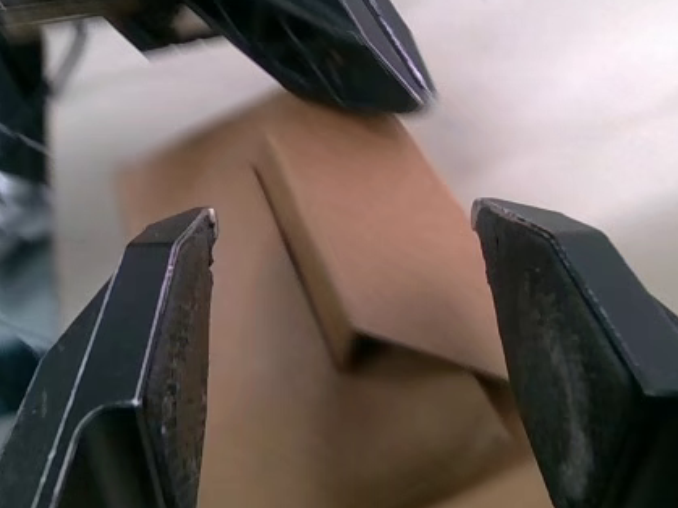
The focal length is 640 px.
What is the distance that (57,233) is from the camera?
25.4 centimetres

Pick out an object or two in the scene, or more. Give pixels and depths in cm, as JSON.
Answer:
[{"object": "box", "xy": [322, 358], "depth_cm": 10.7}]

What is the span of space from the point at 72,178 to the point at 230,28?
6.10 inches

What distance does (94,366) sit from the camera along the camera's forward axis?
2.40 inches

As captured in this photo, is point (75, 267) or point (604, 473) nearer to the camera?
point (604, 473)

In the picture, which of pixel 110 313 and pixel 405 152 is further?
pixel 405 152

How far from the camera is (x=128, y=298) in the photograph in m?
0.068

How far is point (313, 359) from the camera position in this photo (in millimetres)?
107

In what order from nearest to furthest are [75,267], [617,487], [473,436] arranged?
[617,487] < [473,436] < [75,267]

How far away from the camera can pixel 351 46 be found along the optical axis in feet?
0.438

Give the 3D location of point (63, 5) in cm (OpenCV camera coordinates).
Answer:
(-6.4, -5.7, 13.7)

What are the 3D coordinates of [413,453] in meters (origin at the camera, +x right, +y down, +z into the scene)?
(0.010, 0.029, 0.094)

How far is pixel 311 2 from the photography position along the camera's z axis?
0.445ft

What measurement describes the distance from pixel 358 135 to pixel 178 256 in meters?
0.075

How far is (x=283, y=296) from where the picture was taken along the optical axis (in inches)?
4.53

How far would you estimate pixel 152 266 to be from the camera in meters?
0.072

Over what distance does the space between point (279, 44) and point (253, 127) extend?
0.024m

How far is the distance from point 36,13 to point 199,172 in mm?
53
